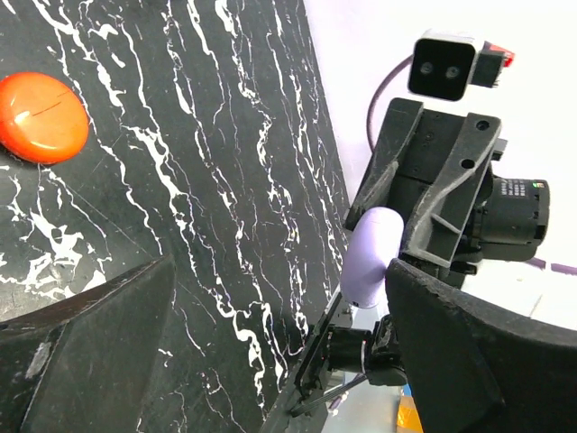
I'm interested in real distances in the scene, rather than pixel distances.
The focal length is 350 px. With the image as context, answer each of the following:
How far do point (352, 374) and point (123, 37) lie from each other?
1.602ft

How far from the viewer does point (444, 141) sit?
23.9cm

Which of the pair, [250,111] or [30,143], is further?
[250,111]

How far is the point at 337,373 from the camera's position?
51.9 cm

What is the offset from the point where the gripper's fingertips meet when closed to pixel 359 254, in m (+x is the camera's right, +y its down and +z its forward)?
(0.035, -0.003, 0.003)

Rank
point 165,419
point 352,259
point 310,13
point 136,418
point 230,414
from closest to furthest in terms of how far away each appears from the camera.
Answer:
point 136,418
point 352,259
point 165,419
point 230,414
point 310,13

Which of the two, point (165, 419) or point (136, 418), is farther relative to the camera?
point (165, 419)

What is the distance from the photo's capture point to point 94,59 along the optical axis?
0.239 m

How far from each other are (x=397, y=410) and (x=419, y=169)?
32.38 inches

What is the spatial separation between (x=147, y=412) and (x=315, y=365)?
274 mm

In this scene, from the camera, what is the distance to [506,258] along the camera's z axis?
315 millimetres

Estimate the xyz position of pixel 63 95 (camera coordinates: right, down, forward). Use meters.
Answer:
(-0.124, -0.070, 0.199)

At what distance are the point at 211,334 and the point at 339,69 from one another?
0.492m

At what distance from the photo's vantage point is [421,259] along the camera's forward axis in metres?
0.195

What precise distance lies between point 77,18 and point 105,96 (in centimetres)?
5.0

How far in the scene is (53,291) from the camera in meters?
0.207

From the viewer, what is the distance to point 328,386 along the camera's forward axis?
51.6 cm

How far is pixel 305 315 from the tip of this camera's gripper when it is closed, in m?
0.354

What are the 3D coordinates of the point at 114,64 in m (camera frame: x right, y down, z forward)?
(-0.121, -0.112, 0.253)

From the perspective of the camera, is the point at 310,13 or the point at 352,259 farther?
the point at 310,13

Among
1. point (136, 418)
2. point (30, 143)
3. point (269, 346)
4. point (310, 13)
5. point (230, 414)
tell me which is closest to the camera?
point (136, 418)

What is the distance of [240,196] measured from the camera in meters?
0.373

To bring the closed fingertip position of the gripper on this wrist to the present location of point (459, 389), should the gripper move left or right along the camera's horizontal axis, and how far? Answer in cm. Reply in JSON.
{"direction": "right", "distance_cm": 4.5}

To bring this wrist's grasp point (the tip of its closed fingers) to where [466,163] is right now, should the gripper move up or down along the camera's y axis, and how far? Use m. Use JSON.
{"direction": "up", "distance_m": 0.052}

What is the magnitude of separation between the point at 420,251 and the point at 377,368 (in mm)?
321

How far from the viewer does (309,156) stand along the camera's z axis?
0.530 meters

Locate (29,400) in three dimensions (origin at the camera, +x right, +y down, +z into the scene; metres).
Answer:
(-0.048, 0.034, 0.066)
